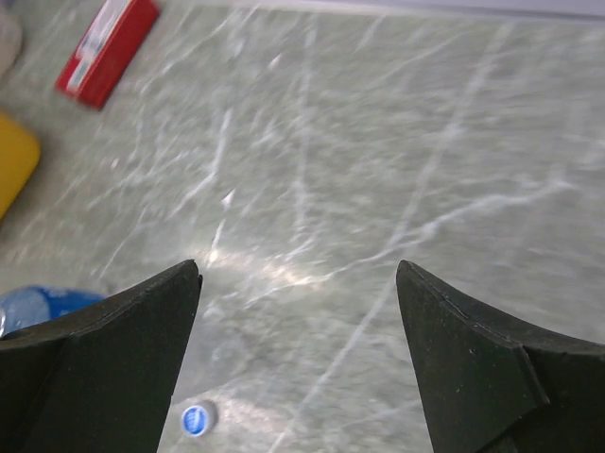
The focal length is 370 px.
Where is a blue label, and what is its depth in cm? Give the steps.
Position in the image: (194, 417)
Edges: (195, 406), (195, 435)
Span in pixels = 435 - 406 = 29 px
Actual span ~ 2.7 cm
Depth = focal length * actual span / span in pixels = 370 * 2.7 / 29 = 34.4 cm
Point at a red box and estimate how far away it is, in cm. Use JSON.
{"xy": [116, 33], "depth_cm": 50.5}
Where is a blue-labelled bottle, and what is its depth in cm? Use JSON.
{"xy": [30, 306], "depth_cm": 26.3}
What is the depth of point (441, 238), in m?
0.386
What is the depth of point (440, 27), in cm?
45.3
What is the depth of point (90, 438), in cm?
7.9
